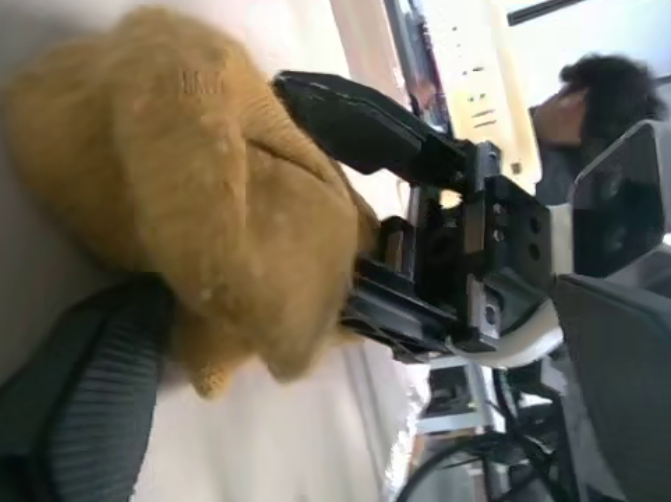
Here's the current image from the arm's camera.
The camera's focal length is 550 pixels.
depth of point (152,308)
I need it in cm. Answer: 8.3 centimetres
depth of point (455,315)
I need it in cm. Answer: 16.4 centimetres
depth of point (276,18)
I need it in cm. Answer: 22.9 centimetres
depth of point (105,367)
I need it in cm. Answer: 6.9 centimetres
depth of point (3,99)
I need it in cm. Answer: 8.2 centimetres
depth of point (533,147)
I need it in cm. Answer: 35.2 centimetres
